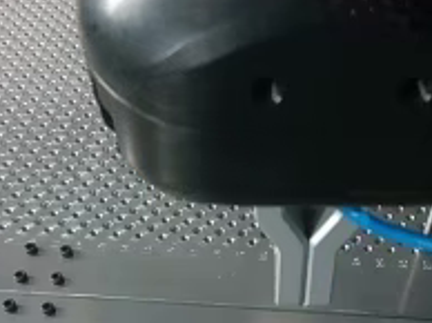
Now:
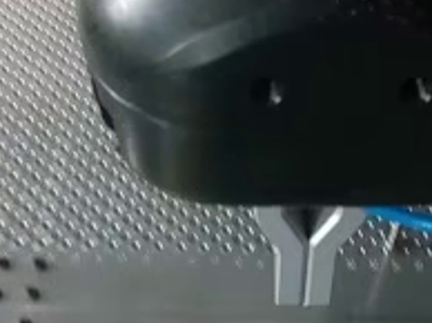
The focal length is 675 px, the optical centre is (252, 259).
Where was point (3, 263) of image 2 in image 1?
[31, 250]
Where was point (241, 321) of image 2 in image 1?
[262, 315]
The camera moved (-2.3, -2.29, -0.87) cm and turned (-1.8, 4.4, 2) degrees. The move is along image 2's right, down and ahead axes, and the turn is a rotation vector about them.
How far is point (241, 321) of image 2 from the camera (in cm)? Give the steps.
Match in image 1: (262, 315)
Lens distortion: small
Without the rotation = (262, 315) rotated by (1.8, -4.4, -2) degrees = (212, 294)
Parallax in x = 212 − 241 = -29 px
Pixels from centre = 212 − 252 = -40 px
Depth = (focal length × move right − pixels from centre × move ahead) ÷ parallax = (675 × (-2.3) − (-40) × (-0.87)) ÷ (-29) = (-1552.5 − 34.8) ÷ (-29) = -1587.3 ÷ (-29) = 54.7 cm
